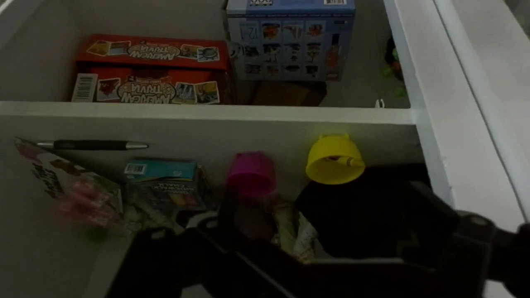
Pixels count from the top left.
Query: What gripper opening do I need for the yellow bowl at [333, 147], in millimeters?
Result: 55 mm
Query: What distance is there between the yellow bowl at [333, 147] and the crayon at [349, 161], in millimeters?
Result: 21 mm
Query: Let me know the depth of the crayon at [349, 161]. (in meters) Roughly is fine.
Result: 0.30 m
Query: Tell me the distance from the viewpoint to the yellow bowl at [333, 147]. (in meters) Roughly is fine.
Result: 0.30 m
